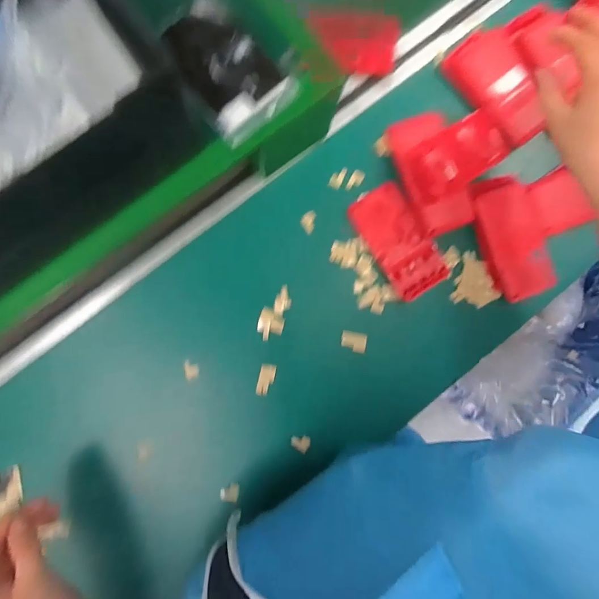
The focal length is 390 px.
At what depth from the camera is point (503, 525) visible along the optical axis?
0.221 metres

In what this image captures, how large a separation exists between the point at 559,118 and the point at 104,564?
61.4 cm

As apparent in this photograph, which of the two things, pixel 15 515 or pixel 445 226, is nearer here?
pixel 15 515

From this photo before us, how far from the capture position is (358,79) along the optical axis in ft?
1.420

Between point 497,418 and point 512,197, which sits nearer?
point 512,197

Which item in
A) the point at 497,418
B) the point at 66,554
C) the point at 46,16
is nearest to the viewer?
the point at 46,16

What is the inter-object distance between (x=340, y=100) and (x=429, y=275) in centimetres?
21.7

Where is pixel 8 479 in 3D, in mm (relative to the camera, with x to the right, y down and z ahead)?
(-294, 182, 396)

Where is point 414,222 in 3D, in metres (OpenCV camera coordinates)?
(0.126, -0.084, 0.427)

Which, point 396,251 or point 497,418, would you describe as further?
point 497,418

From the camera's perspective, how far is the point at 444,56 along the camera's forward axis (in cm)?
44.3

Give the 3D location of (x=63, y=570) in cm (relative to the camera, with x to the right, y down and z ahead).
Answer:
(-23.6, 27.1, 39.1)

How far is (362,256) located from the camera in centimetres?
43.0

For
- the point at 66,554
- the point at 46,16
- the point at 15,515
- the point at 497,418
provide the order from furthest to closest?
the point at 497,418
the point at 66,554
the point at 15,515
the point at 46,16

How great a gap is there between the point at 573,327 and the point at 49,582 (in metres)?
0.781

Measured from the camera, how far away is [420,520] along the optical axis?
0.807ft

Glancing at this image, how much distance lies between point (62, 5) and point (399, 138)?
1.028ft

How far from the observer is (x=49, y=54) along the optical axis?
8.92 inches

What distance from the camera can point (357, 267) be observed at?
43.0cm

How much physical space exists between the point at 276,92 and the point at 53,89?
0.160m

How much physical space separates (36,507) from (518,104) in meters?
0.608

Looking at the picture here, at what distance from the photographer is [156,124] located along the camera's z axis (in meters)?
0.353

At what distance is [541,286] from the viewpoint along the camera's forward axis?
16.68 inches
